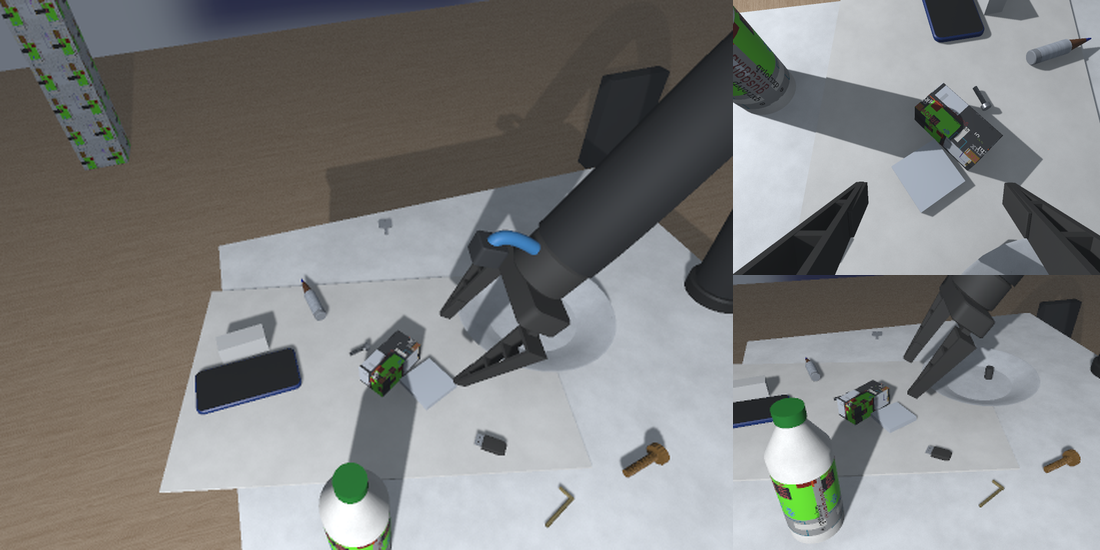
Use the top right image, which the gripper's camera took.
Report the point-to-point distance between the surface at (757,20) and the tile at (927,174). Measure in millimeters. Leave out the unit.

302

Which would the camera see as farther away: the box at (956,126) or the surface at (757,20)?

surface at (757,20)

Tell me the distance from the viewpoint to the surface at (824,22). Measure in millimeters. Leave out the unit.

309

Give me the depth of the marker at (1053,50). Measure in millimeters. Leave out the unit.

275

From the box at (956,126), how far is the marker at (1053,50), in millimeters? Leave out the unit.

168

